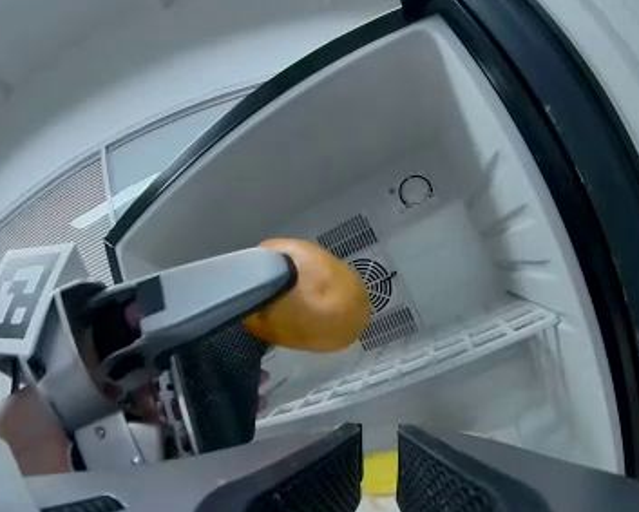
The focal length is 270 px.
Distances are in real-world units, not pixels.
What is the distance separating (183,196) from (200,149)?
0.047 m

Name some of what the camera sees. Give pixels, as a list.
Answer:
- wire shelf [431,348]

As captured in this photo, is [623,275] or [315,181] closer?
[623,275]

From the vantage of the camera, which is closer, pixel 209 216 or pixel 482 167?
pixel 482 167

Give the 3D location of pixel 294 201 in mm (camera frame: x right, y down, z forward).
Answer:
(-32, -67, 346)

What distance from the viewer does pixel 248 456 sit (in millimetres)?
71

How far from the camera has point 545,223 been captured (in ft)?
0.414

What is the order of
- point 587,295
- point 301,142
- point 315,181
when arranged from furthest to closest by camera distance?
1. point 315,181
2. point 301,142
3. point 587,295

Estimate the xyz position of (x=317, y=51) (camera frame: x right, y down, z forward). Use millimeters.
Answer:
(-7, -151, 185)

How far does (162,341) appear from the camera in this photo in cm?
12.0

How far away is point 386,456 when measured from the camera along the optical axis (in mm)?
256

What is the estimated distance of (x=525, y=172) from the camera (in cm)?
12.9

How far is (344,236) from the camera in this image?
38.3 cm

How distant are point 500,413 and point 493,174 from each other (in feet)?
1.006

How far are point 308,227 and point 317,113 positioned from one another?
199mm

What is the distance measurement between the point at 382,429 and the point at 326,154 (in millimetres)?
378

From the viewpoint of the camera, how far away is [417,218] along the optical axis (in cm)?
34.2

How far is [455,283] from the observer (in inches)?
12.48
